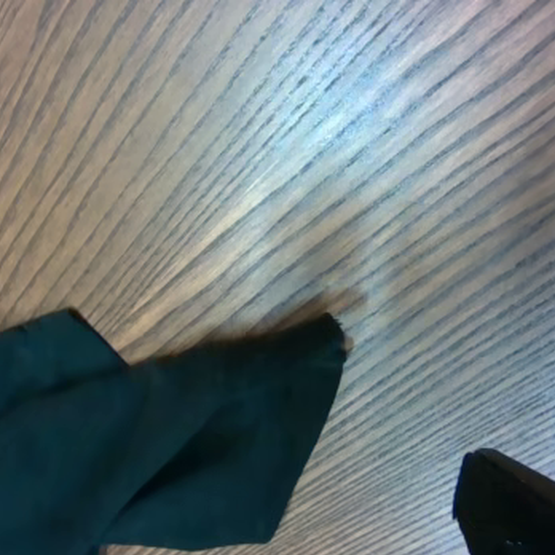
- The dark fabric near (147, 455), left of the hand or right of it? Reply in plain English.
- Looks like left.
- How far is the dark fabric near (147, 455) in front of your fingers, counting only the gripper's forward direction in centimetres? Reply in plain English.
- 10.5cm forward.
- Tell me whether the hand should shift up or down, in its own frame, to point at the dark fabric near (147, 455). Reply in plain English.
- Move down.
